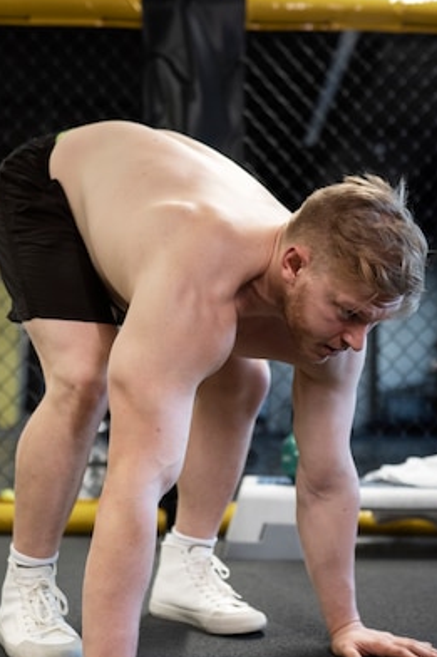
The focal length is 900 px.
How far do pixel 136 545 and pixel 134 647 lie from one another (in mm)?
126

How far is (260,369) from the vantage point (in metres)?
1.56

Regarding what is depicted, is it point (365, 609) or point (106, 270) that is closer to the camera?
point (106, 270)

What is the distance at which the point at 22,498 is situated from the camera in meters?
1.34

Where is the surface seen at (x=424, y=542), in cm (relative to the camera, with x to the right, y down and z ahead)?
(56, 58, 243)

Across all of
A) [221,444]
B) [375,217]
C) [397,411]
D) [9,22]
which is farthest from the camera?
[397,411]

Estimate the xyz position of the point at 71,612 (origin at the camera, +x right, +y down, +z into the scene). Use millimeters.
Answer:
(-265, 510, 1599)

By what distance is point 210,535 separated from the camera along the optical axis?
1.57 m

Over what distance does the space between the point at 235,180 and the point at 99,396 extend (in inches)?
15.0

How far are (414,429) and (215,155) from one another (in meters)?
6.78

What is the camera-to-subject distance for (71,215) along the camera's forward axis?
141cm

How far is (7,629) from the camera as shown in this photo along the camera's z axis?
134cm

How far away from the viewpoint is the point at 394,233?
3.48 feet

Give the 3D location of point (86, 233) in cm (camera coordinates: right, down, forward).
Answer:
(-20, -14, 135)

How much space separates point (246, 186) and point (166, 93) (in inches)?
48.5

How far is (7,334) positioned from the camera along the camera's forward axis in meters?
8.83

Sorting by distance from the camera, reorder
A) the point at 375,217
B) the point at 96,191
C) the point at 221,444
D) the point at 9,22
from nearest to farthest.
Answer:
the point at 375,217, the point at 96,191, the point at 221,444, the point at 9,22

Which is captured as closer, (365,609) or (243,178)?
(243,178)

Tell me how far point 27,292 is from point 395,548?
137cm

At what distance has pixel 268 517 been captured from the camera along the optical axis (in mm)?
2156

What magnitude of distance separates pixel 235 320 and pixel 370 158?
665 cm

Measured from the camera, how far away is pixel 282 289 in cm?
114

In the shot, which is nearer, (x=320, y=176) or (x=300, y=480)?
(x=300, y=480)
